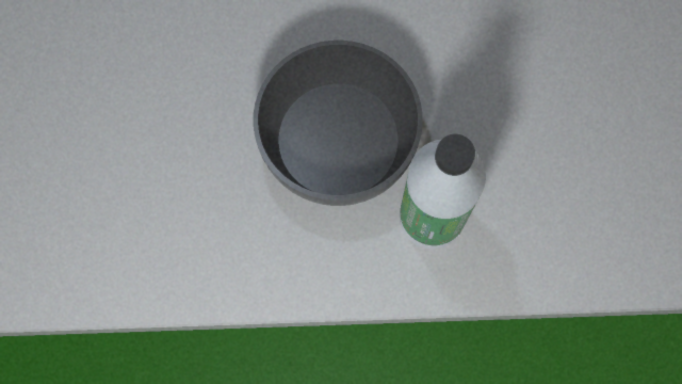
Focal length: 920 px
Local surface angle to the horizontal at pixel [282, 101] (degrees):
65
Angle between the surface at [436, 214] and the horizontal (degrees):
89
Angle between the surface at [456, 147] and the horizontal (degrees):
0
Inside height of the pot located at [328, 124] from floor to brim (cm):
6.0
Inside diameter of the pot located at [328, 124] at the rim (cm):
14.9
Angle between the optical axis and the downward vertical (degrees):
16
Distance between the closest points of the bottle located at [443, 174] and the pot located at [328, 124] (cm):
0.9
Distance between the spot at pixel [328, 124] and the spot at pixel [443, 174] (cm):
22.5
